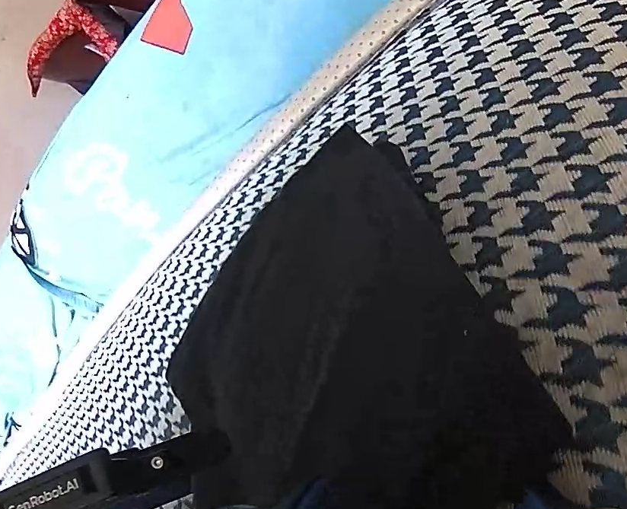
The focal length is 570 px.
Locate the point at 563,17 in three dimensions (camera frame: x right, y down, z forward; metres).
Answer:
(0.119, -0.126, 0.252)

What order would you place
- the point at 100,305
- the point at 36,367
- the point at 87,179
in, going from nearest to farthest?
the point at 87,179 → the point at 100,305 → the point at 36,367

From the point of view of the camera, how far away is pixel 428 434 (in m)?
0.157

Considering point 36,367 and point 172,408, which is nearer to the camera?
point 172,408

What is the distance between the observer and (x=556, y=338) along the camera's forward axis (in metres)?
0.168

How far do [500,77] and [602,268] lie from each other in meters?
0.139

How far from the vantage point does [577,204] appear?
0.189 meters

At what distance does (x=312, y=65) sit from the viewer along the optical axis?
0.469 m

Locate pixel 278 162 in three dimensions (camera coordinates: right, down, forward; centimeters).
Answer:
(-2.9, -7.3, 45.0)

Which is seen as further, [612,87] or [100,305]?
[100,305]

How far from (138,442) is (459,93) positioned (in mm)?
349

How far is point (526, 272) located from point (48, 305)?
64.5 centimetres

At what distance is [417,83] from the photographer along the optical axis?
1.097 ft

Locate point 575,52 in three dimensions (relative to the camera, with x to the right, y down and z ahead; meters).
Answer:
(0.115, -0.098, 0.231)

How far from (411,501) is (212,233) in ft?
1.173

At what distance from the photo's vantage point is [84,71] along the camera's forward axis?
5.946 feet

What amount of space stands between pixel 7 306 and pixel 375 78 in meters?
0.586

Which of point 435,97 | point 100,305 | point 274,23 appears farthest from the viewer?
point 100,305

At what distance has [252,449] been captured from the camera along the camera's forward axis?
22.1cm

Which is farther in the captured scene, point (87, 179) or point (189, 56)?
point (87, 179)

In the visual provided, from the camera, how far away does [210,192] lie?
1.732 ft

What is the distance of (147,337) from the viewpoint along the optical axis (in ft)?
1.628

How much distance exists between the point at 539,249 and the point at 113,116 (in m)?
0.464
